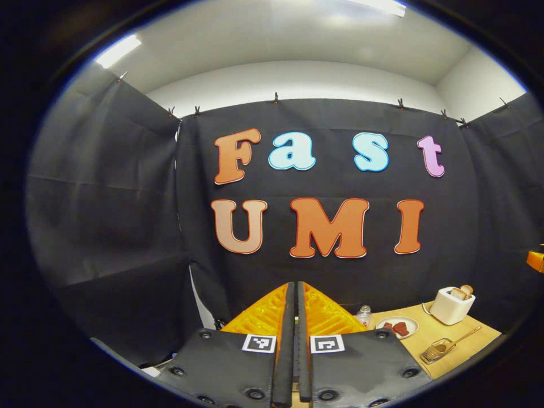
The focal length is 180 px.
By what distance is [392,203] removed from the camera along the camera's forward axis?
0.701 m

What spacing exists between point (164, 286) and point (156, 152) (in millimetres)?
825

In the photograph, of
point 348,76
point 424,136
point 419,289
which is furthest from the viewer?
point 348,76

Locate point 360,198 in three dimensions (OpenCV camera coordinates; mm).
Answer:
(393, -29, 743)

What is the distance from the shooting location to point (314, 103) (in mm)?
854

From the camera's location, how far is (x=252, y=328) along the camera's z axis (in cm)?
7.5

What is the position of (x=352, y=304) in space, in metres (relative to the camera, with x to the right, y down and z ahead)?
(0.381, 0.567, 0.698)

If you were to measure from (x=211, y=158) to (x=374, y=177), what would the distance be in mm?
872

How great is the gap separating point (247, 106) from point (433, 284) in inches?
62.35

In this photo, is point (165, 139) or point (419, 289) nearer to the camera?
point (419, 289)

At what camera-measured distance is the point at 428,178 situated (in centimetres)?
65.7

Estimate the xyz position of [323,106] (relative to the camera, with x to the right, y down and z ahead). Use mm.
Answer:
(265, -613, 837)

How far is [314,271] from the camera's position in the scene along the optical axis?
76.8cm

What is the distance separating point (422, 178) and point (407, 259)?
469mm

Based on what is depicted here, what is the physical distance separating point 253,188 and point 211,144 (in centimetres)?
42.4

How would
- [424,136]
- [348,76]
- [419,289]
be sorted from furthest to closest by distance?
1. [348,76]
2. [424,136]
3. [419,289]

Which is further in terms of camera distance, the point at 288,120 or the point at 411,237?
the point at 288,120

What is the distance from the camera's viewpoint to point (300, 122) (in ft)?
2.819

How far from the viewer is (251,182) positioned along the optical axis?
2.925 feet

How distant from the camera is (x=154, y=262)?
715 mm

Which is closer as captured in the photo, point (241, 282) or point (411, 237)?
point (411, 237)

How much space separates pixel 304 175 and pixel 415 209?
1.892 ft

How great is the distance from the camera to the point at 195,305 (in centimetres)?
91.8
